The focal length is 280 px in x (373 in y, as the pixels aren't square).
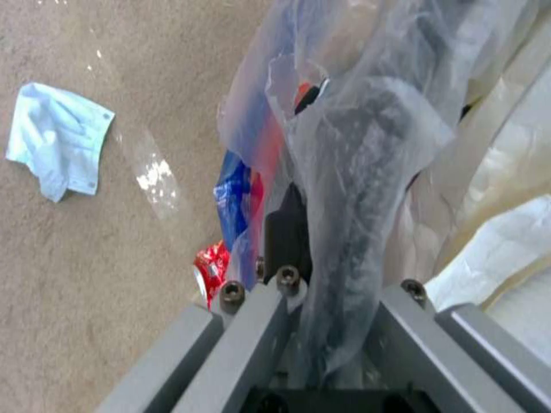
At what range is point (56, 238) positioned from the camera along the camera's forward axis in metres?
0.352

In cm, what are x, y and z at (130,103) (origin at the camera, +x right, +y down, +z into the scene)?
(-19.4, -10.2, 37.2)

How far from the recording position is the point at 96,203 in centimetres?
36.1

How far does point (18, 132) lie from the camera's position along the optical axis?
337mm

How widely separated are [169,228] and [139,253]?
45 millimetres

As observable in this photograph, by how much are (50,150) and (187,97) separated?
6.54 inches

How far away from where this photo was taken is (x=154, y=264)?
0.374 meters

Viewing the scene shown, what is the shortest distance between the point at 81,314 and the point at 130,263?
0.076m

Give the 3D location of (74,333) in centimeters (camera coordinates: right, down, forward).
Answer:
(-25.6, 12.3, 35.4)

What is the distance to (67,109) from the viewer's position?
348 mm

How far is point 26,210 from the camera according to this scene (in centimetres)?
34.6

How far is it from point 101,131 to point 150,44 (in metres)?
0.110

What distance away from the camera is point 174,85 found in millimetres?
384

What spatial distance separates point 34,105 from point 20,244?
0.132 metres

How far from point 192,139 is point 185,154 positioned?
1.8 centimetres

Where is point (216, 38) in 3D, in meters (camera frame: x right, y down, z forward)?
(-0.083, -0.178, 0.397)

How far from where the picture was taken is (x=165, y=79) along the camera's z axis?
382 millimetres

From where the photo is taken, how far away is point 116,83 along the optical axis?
36.9cm
